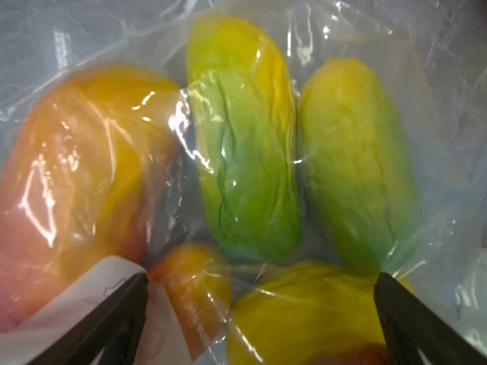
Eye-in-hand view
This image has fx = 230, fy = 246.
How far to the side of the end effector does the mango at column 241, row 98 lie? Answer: Probably 1.0 centimeters to the left.
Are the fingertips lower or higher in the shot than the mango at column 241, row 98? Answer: In the shot, the fingertips appear lower than the mango at column 241, row 98.
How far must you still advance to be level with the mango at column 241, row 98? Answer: Looks like 4.2 centimeters.
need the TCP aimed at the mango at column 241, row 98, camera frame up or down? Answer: Needs to go up.
